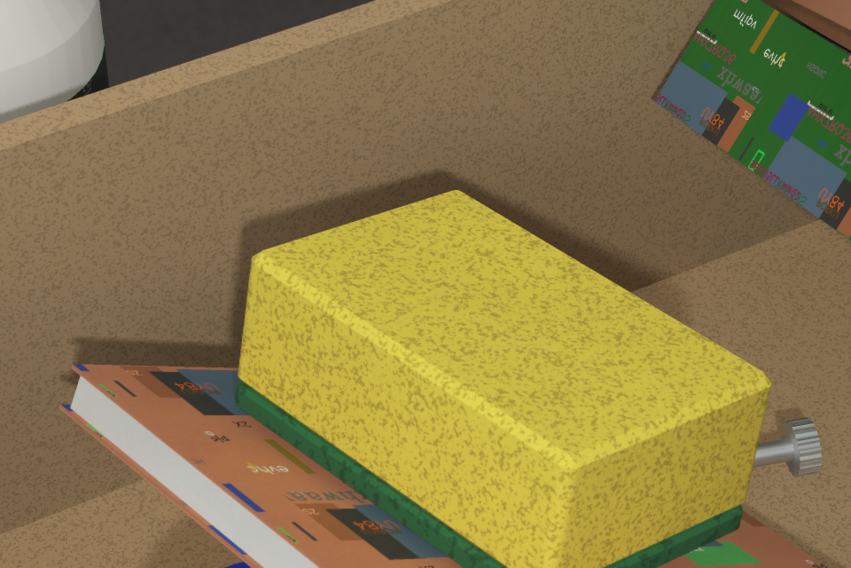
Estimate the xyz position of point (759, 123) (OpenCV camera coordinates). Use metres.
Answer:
(0.081, -0.039, 0.671)

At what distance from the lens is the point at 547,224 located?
72.3cm

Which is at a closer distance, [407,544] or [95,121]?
[407,544]

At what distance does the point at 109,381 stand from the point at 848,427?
0.21m

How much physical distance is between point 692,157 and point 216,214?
0.14 metres

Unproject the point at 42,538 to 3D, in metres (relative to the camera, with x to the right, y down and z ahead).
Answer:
(-0.095, 0.063, 0.690)

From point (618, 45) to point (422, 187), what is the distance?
61mm

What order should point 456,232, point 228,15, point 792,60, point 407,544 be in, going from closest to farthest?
point 407,544 → point 456,232 → point 792,60 → point 228,15

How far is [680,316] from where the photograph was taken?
29.49 inches

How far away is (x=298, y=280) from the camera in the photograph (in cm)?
59.2

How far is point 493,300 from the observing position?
23.41 inches

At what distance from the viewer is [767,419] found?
71.9 centimetres

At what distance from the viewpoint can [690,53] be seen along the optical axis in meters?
0.70

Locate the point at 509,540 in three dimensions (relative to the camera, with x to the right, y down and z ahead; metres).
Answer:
(0.017, 0.052, 0.560)

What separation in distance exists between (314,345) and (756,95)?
0.15 metres

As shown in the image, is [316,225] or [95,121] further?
[316,225]

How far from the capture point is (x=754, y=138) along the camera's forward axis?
67.0cm

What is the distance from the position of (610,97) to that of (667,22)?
0.02 m

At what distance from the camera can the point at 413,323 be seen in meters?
0.58

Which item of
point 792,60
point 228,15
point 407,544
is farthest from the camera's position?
point 228,15

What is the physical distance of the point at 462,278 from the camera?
0.60 meters

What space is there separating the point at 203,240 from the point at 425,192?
6.1 centimetres
